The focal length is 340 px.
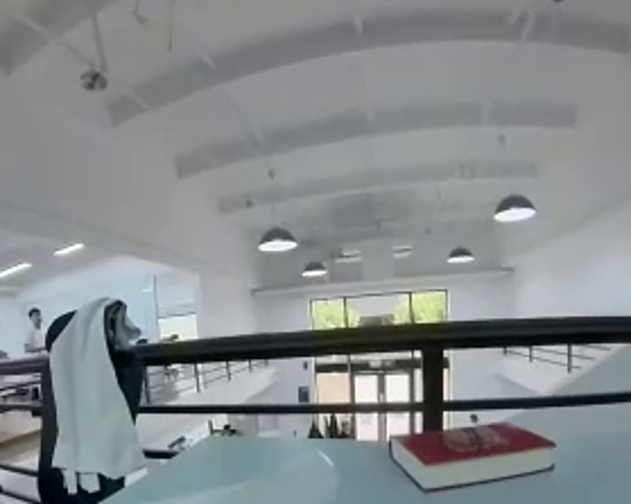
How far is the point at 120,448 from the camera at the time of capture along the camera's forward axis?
2.115 feet

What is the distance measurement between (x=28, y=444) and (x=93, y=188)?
3634 mm

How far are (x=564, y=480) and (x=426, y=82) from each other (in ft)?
14.23

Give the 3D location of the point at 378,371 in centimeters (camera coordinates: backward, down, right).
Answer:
(-698.9, 248.6, 140.9)

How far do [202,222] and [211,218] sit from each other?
245 mm

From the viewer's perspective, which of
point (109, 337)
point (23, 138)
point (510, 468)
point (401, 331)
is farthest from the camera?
point (23, 138)

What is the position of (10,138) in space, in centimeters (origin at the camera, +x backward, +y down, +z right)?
(-270.3, -134.8, -284.4)

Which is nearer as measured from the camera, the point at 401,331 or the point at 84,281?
the point at 401,331

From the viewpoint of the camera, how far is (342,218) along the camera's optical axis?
6554 millimetres

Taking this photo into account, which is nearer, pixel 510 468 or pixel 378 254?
pixel 510 468

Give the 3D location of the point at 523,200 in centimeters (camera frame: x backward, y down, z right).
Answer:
(-419.5, -76.5, 257.1)

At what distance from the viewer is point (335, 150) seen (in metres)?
4.97

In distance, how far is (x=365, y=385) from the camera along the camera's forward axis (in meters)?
6.94

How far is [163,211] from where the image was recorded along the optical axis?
478.5 cm

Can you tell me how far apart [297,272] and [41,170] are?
14.996ft

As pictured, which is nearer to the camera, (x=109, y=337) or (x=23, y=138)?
(x=109, y=337)

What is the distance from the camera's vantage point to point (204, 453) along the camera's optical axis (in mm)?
675

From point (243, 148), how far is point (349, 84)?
5.259 ft

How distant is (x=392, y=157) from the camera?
523.7 centimetres

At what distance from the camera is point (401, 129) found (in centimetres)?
461.6

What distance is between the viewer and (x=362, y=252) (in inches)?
261.37

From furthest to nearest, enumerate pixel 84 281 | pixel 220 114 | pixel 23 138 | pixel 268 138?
1. pixel 84 281
2. pixel 268 138
3. pixel 220 114
4. pixel 23 138

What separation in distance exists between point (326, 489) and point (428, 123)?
15.550ft
